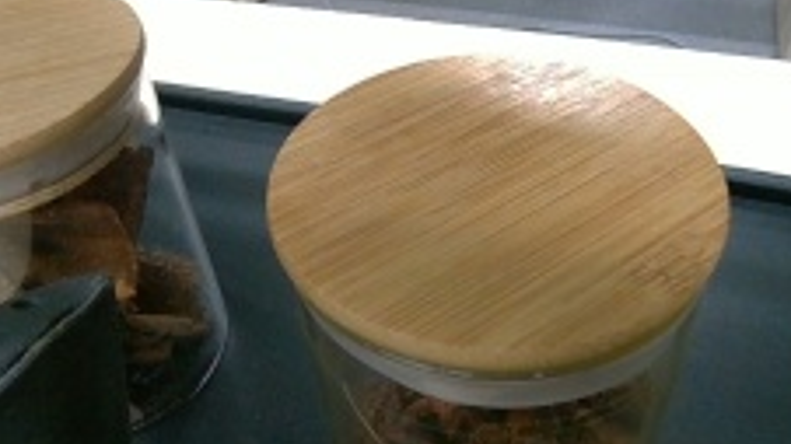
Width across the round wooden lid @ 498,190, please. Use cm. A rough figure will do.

6

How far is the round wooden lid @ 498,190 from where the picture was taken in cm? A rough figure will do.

11

